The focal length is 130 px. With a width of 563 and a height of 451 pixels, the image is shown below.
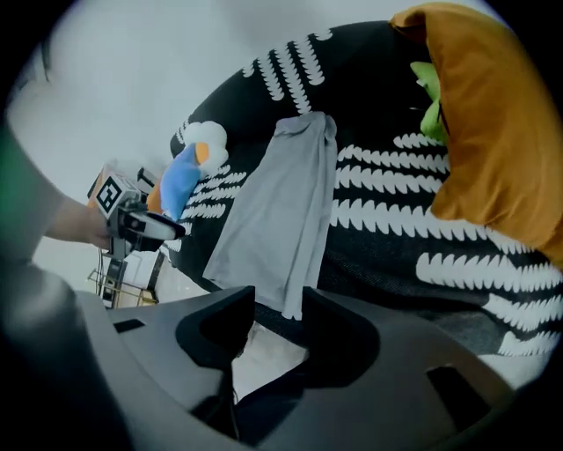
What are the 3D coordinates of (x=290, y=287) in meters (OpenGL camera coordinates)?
(0.011, -0.080, -0.159)

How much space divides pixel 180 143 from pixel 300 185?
0.904m

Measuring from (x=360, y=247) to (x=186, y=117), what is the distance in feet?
3.305

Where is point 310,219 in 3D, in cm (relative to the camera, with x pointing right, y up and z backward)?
(4.2, 0.7, -19.0)

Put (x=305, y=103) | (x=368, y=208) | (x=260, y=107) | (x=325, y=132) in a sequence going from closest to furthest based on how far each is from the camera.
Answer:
1. (x=368, y=208)
2. (x=325, y=132)
3. (x=305, y=103)
4. (x=260, y=107)

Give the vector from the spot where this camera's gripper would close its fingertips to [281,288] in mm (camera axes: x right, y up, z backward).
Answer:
(7, -32, -61)

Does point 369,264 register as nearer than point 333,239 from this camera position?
Yes

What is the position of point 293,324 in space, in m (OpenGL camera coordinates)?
(0.016, -0.136, -0.156)

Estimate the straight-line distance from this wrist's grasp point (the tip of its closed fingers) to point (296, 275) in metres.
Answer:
0.064

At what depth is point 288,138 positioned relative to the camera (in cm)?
37.0

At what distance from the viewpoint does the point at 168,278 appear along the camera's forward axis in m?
1.131

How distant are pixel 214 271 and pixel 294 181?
0.818ft

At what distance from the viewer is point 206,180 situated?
53.1 centimetres

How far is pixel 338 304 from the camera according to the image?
6.4 cm

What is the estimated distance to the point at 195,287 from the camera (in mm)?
872

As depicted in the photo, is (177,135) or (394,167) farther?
(177,135)

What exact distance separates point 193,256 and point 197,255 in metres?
0.028

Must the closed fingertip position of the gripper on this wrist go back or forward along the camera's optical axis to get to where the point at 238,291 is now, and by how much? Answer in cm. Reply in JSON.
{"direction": "back", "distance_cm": 2.3}

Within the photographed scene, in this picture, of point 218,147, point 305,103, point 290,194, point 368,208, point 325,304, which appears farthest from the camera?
point 218,147

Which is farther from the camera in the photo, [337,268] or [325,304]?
[337,268]

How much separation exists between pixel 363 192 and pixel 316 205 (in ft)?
0.250

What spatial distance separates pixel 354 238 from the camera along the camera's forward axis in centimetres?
16.6

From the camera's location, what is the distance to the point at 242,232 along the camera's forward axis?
26.1 cm

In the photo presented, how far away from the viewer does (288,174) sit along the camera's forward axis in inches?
10.86

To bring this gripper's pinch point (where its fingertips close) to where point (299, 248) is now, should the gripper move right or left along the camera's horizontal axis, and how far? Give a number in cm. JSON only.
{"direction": "right", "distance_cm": 3.1}

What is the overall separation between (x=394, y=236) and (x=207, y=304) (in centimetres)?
20.5

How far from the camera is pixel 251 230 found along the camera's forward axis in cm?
25.1
